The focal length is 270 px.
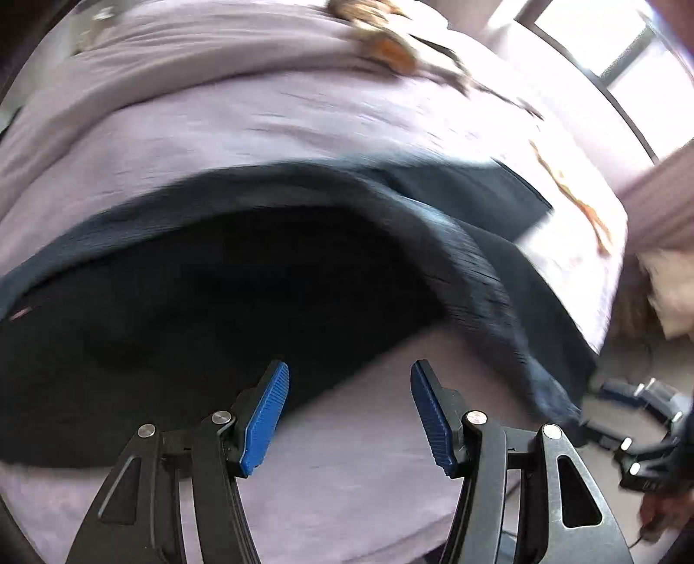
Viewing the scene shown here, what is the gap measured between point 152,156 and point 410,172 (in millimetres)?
258

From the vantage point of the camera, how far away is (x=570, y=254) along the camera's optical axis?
31.1 centimetres

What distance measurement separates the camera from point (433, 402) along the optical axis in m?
0.08

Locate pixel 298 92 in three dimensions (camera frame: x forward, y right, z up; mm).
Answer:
(255, -60, 251)

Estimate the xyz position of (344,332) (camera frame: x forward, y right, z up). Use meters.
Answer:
(0.180, -0.002, -0.025)

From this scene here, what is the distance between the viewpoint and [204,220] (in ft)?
0.57

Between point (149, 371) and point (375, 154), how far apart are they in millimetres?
274

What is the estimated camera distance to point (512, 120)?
411 mm

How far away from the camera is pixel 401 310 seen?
0.647 feet

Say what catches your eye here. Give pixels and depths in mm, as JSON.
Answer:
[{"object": "lilac bedspread", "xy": [260, 109], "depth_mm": 231}]

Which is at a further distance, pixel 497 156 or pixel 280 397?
pixel 497 156

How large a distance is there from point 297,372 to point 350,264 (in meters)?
0.09

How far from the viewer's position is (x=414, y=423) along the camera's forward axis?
0.570 feet

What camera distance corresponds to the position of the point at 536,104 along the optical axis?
21.04 inches

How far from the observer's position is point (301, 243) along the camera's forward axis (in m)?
0.19

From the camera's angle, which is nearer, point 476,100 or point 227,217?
point 227,217

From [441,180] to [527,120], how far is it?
1.706 ft

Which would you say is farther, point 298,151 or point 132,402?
point 298,151
